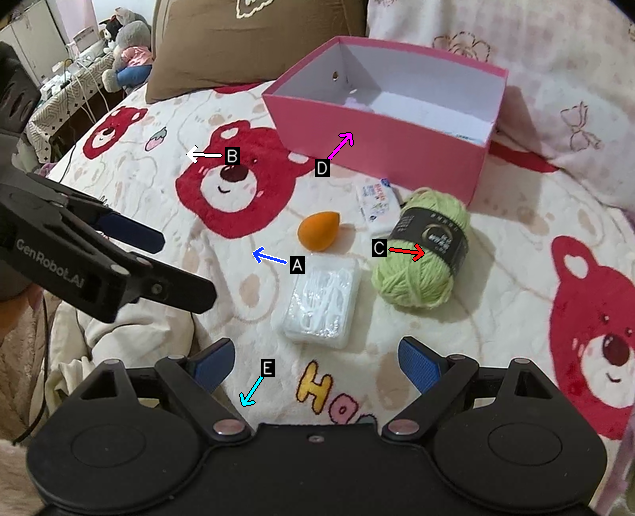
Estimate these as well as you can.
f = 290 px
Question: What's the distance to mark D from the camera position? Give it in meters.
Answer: About 0.32 m

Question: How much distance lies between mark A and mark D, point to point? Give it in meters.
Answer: About 0.18 m

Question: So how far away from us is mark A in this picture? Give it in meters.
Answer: About 0.35 m

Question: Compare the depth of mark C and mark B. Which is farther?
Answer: Mark B

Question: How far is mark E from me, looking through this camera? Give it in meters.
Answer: About 0.26 m

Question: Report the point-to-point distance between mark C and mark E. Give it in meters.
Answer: About 0.22 m

